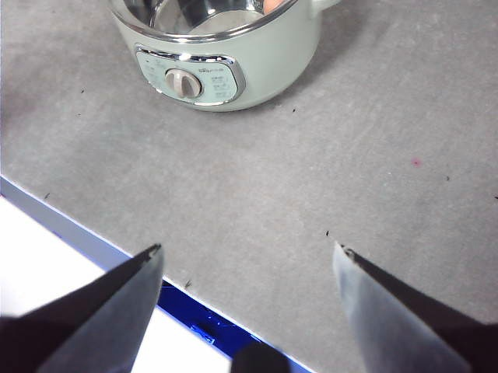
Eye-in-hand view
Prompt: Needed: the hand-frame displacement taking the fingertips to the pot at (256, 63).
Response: 0.2cm to the right, 5.9cm up and 27.4cm forward, relative to the hand.

